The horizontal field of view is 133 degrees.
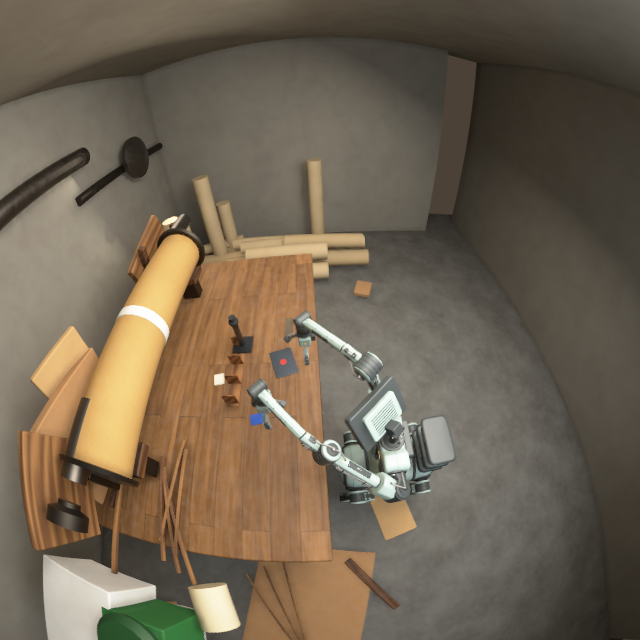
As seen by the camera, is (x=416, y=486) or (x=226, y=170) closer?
(x=416, y=486)

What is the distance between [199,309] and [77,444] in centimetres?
129.1

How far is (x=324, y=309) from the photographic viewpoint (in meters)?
2.98

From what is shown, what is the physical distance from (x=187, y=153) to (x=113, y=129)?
120.3 cm

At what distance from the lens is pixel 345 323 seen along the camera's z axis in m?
2.84

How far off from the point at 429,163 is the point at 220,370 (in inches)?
145.88

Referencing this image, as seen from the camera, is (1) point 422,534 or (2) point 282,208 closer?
(1) point 422,534

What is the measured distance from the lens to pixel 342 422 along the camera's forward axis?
2.13 metres

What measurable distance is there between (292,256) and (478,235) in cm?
301.1

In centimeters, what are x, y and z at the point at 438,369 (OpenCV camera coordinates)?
(112.0, 46.8, 240.6)

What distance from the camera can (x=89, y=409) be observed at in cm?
77.8

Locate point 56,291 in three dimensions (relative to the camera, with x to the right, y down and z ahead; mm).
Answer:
(-2041, -221, 1425)

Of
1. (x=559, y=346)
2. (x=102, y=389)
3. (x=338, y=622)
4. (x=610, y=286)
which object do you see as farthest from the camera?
(x=559, y=346)

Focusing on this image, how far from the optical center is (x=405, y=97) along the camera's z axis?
2.54 metres

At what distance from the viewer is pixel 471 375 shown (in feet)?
7.64

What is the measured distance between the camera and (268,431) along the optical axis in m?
1.25

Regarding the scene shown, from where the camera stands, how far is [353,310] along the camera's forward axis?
9.698ft

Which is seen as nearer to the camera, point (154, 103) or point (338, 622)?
point (338, 622)

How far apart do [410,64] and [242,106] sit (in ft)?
7.03

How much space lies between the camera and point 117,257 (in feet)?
7.34

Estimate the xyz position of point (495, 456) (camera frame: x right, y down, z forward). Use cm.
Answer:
(147.4, 114.6, 178.1)

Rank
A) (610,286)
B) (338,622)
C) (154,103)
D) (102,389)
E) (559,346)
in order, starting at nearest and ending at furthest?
(102,389)
(338,622)
(610,286)
(559,346)
(154,103)

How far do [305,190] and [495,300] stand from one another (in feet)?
9.61
